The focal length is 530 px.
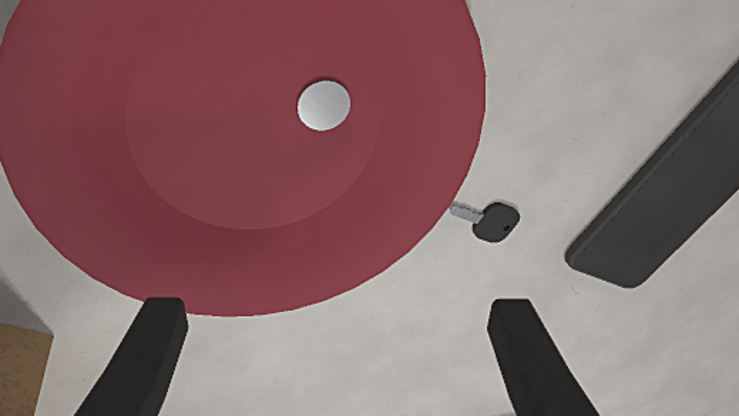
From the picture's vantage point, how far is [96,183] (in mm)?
203

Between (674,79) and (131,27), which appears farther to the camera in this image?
(674,79)

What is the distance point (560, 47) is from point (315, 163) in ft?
0.39

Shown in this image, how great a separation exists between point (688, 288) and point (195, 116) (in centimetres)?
35.4

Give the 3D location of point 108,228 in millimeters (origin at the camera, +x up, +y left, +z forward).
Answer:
(-8, 107, 213)

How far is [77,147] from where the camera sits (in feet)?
0.63

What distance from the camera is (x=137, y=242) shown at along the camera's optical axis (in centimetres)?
22.2

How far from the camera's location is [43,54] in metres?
0.17

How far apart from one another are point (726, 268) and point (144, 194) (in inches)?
15.02

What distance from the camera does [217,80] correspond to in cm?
19.9

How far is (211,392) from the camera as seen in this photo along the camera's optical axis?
31.2cm

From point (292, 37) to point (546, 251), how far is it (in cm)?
20.1

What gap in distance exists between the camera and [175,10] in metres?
0.18

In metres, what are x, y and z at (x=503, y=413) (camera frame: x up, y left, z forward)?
(-0.157, -0.102, 0.421)

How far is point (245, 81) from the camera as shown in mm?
203
